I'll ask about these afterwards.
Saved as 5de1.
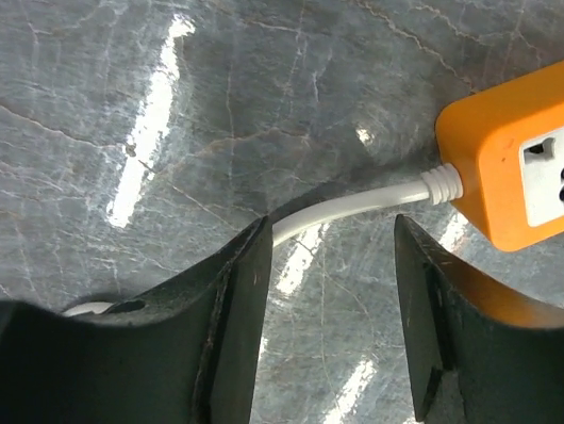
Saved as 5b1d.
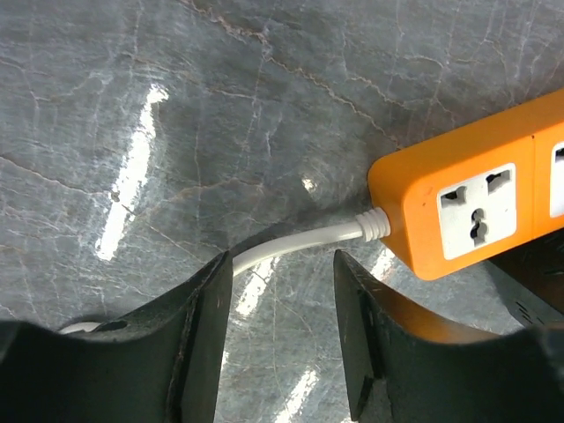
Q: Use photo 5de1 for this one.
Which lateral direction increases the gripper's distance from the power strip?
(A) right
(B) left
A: (B) left
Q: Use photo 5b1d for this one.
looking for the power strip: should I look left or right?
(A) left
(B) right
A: (B) right
